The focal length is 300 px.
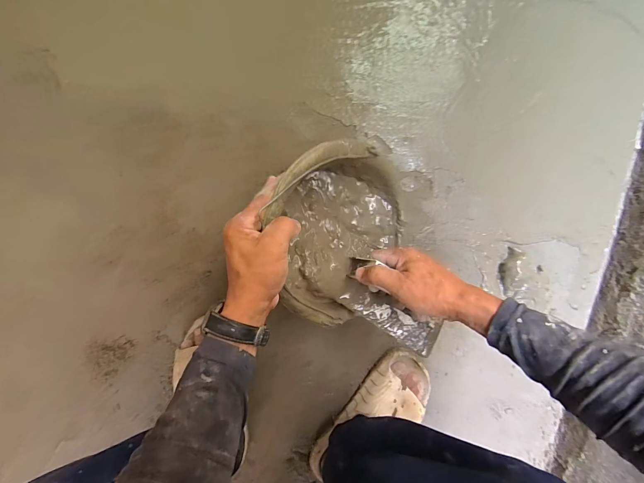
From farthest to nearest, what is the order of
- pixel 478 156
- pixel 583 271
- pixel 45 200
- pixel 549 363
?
pixel 583 271 → pixel 478 156 → pixel 45 200 → pixel 549 363

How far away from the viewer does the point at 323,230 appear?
1.401 feet

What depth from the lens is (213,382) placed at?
270 mm

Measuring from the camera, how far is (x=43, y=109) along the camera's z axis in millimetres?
525

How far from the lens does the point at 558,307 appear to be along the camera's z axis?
2.193 ft

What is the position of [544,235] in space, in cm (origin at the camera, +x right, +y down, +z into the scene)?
(50.6, -1.4, 68.0)

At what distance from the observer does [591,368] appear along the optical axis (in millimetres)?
268

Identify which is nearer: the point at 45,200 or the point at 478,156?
the point at 45,200

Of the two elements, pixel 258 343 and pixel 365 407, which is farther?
pixel 365 407

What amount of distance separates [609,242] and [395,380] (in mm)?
587

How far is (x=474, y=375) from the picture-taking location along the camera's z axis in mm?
643

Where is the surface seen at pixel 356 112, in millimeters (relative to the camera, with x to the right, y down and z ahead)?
(68, -258, 598)

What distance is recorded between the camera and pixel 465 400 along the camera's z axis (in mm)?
631

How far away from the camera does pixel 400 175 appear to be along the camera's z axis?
2.026 feet

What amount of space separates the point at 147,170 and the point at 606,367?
2.232ft

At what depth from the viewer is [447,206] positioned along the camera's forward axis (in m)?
0.622

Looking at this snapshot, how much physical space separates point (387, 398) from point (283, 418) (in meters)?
0.206

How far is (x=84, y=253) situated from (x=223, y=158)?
0.968ft

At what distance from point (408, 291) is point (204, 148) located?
44.9 centimetres

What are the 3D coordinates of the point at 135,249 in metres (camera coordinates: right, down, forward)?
(-0.336, 0.015, 0.540)

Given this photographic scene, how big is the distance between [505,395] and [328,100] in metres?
0.730

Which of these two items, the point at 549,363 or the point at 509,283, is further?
the point at 509,283

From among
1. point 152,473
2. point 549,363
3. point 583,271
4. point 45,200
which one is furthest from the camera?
point 583,271
